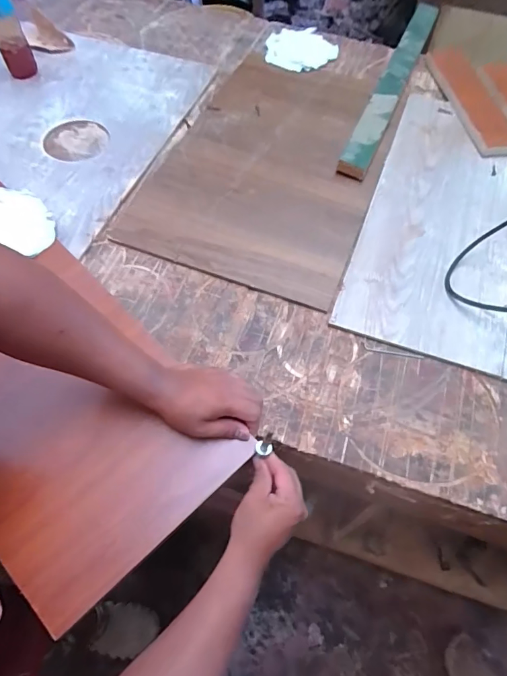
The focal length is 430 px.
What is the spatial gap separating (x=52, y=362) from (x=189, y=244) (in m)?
0.326

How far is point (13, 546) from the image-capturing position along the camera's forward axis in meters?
0.448

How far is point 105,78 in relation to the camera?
90.6 centimetres

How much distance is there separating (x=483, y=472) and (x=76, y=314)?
49.9 cm

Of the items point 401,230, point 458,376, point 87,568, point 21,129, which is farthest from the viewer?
point 21,129

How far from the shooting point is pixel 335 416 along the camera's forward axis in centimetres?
54.4

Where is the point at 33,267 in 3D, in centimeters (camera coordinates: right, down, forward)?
(-19.6, -6.1, 39.4)

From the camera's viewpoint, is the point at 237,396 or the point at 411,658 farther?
the point at 411,658

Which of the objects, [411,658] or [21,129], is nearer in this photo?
[21,129]

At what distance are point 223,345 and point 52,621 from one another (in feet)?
1.221

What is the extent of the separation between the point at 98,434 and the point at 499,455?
1.644 feet

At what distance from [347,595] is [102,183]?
3.841 feet

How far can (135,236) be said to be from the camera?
27.36 inches

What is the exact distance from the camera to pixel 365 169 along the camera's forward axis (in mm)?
770

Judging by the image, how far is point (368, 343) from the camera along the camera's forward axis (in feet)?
1.971

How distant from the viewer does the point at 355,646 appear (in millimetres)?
1057

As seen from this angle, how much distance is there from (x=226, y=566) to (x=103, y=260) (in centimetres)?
47.9

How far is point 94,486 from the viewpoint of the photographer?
0.479 m

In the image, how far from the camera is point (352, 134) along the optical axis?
31.84 inches

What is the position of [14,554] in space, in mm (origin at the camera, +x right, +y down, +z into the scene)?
(-257, 235, 445)

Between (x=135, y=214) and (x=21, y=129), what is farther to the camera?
(x=21, y=129)

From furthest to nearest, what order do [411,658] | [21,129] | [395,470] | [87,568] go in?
1. [411,658]
2. [21,129]
3. [395,470]
4. [87,568]

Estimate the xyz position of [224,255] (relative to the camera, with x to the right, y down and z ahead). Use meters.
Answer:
(-0.044, -0.125, 0.674)
